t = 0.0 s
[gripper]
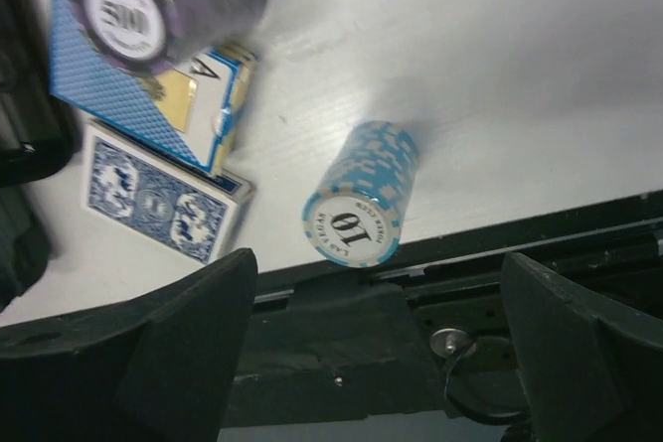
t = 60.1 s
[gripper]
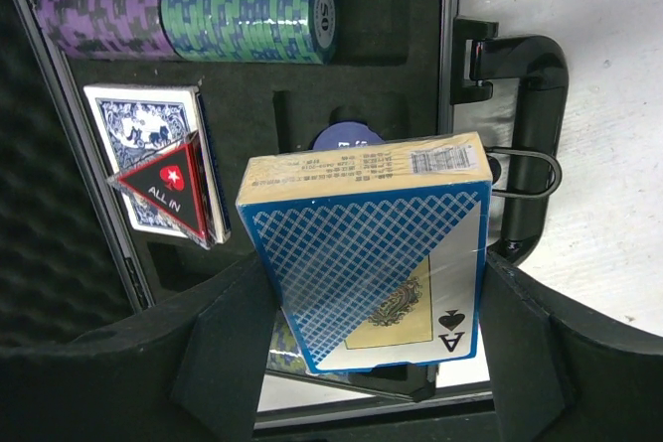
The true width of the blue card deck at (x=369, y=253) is 6.3 cm.
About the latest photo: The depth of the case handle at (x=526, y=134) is 22.3 cm.
